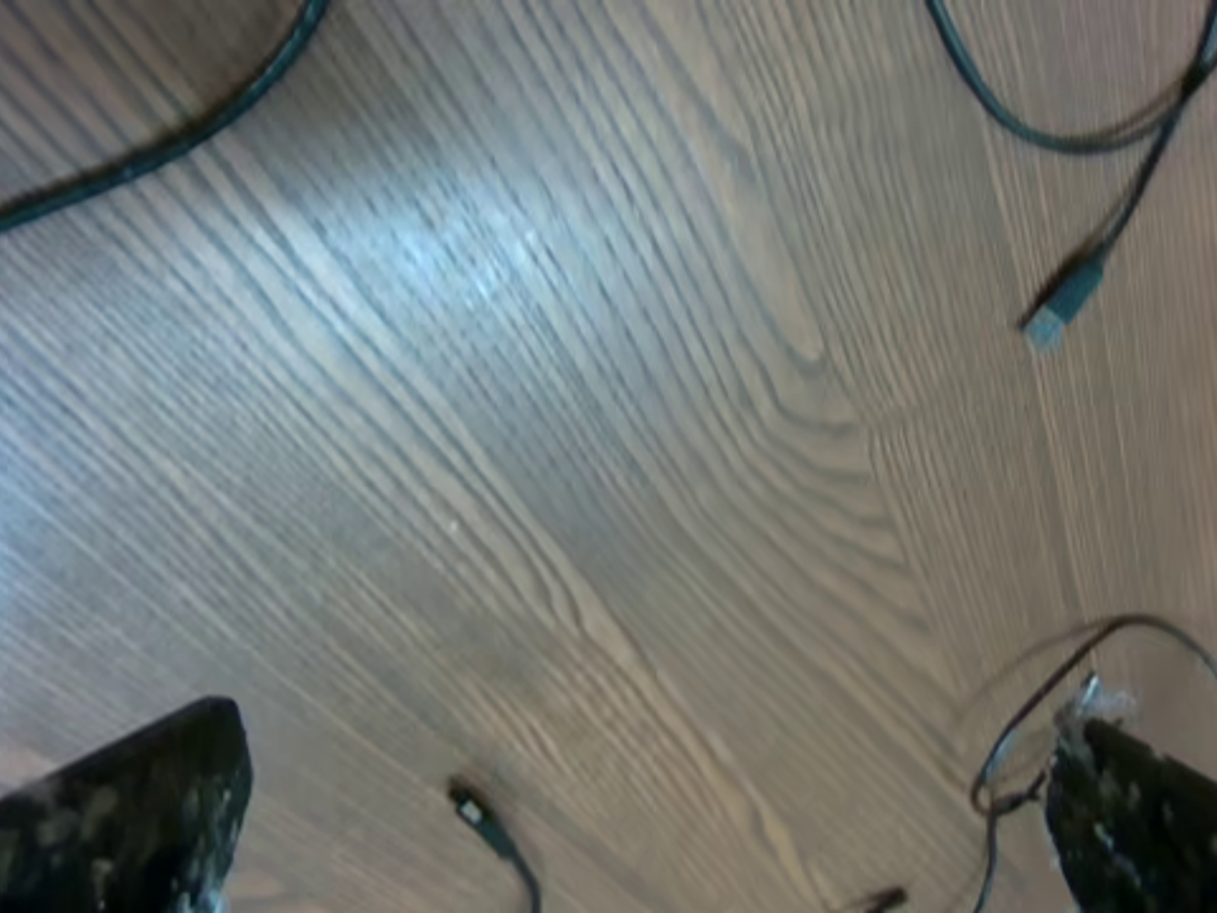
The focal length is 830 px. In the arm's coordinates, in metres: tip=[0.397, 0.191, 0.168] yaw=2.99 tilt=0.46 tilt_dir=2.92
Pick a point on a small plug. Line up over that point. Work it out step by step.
Small plug: at (1076, 280)
Where the gripper would land: (386, 317)
Offset right in the picture ≈ 0.276 m
Offset up in the picture ≈ -0.018 m, after correcting for the viewing angle (in raw pixels, the point is above the landing spot)
Picture right, in the arm's axes = (cos(yaw), sin(yaw)) = (cos(2.99), sin(2.99)) = (-0.989, 0.151)
Picture up, in the arm's axes = (-sin(yaw), cos(yaw)) = (-0.151, -0.989)
Move = offset right · picture right + offset up · picture up = 0.276 · (-0.989, 0.151) + (-0.018) · (-0.151, -0.989) = (-0.270, 0.059) m
New position = tip + move = (0.397, 0.191) + (-0.270, 0.059) = (0.127, 0.250) m
Distance to move = √((-0.270)² + 0.059²) = 0.276 m
Lined up before moving (within 0.02 m)? 0.276 ≥ 0.02, so no
